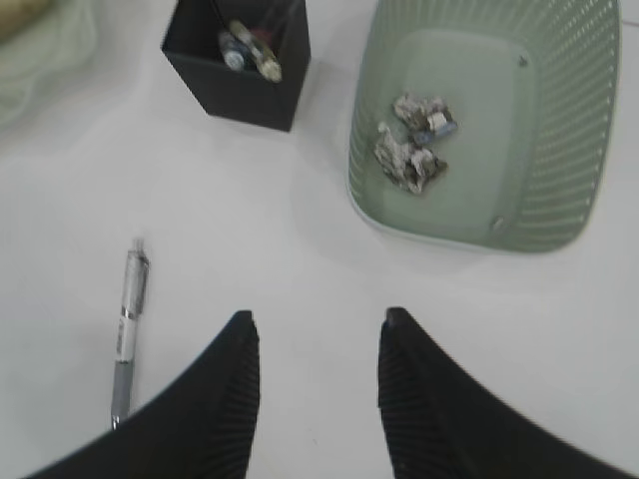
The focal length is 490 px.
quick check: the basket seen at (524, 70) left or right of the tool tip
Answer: Right
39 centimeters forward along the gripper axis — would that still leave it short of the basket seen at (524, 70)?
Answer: No
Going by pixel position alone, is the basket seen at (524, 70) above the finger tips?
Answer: Yes
